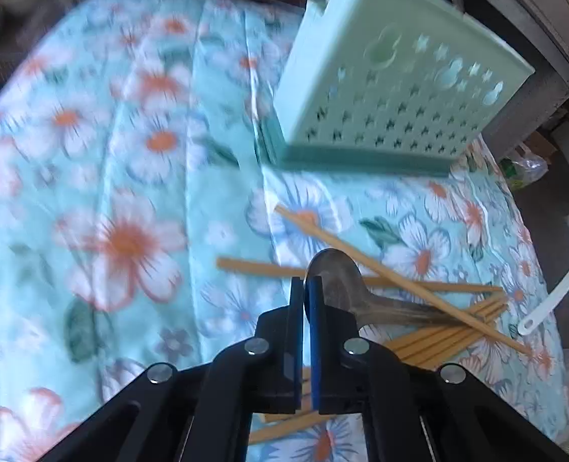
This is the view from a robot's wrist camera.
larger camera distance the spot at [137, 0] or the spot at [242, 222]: spot at [137, 0]
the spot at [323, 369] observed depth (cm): 7
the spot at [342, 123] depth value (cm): 19
